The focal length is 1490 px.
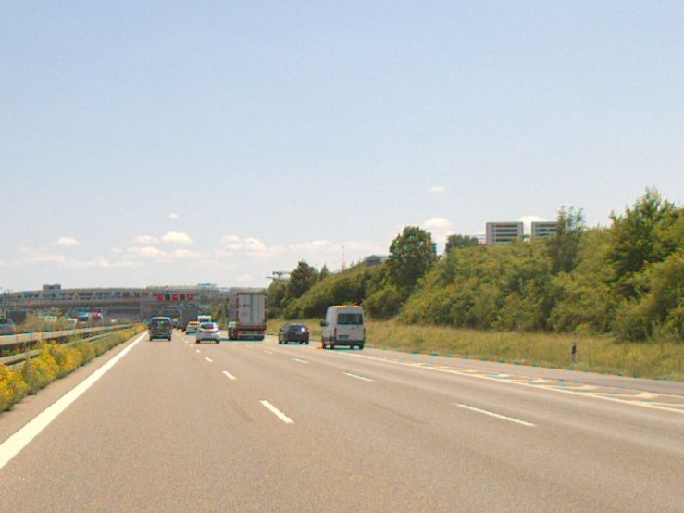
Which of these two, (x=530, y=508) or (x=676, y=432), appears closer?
(x=530, y=508)

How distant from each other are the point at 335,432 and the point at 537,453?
138 inches

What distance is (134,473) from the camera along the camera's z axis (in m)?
14.6

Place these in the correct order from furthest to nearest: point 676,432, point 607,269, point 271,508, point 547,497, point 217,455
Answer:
point 607,269
point 676,432
point 217,455
point 547,497
point 271,508

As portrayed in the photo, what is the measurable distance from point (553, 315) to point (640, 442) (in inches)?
2402

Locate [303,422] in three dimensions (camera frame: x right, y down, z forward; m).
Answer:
(-0.59, 2.36, 22.28)

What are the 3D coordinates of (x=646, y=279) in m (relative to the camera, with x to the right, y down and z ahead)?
(14.00, 1.03, 71.04)

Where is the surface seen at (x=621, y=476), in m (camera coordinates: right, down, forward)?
(2.75, 2.08, 15.10)

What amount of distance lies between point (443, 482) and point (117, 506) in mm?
3631

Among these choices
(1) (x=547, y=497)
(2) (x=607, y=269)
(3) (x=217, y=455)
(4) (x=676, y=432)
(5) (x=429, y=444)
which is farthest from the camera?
(2) (x=607, y=269)

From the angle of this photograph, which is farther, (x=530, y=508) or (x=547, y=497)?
(x=547, y=497)

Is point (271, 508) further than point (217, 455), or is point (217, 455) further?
point (217, 455)

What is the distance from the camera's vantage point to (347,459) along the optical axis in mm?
16478

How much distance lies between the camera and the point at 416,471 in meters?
15.2

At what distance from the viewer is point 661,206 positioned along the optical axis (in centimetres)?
7339

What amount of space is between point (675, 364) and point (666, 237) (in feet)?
80.0

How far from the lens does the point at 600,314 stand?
7454 cm

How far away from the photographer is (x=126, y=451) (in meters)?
16.9

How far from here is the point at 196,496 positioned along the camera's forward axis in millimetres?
12733

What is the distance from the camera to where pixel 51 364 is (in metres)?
33.8

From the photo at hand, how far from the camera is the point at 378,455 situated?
1697 centimetres

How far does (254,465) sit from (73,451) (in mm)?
2471

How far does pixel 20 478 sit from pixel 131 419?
8636 mm
